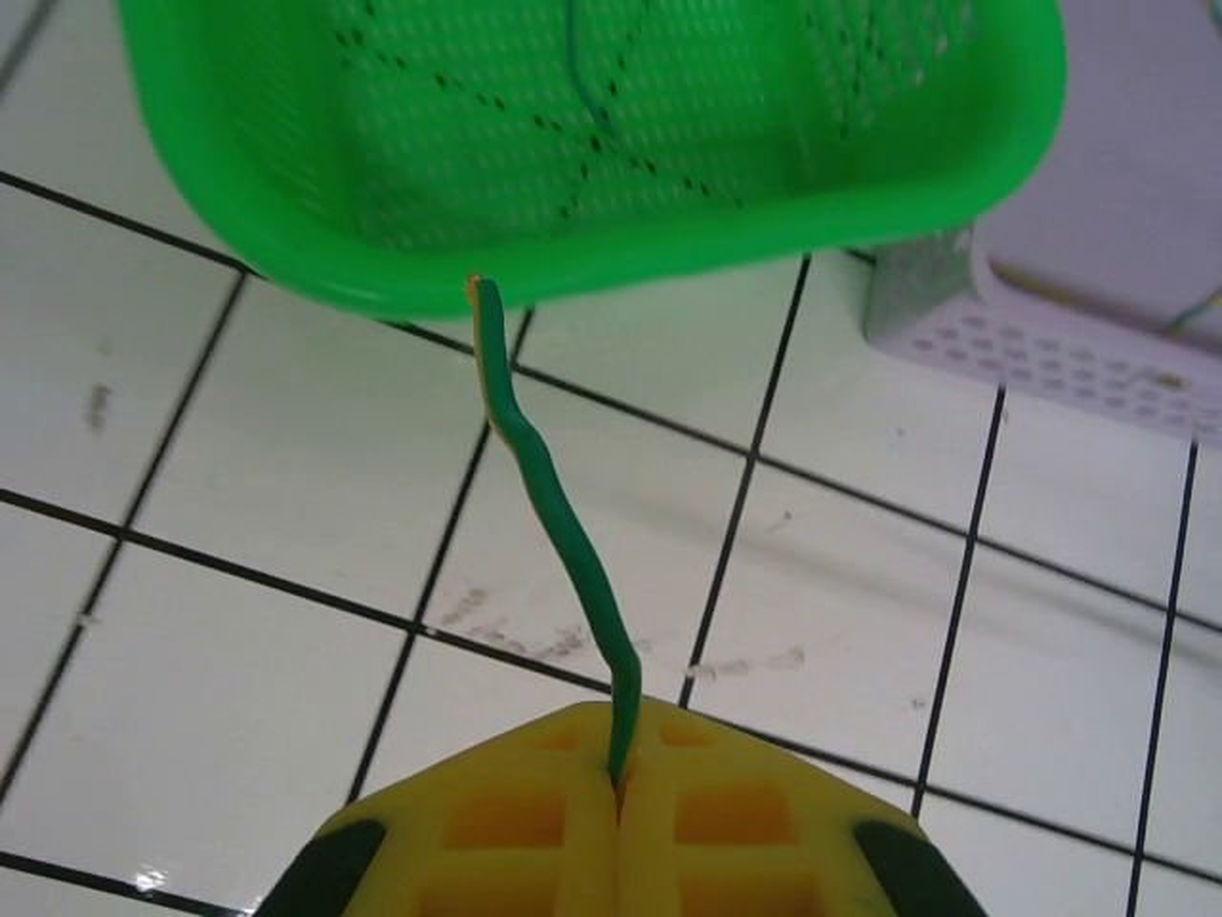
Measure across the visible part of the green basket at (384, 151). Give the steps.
Real size: about 24.0 cm
Edge pixels: (165, 159), (1037, 159)
Size in pixels = 1037 - 165 = 872 px
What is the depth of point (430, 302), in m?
0.18
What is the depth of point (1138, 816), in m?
0.30
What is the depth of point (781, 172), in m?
0.31
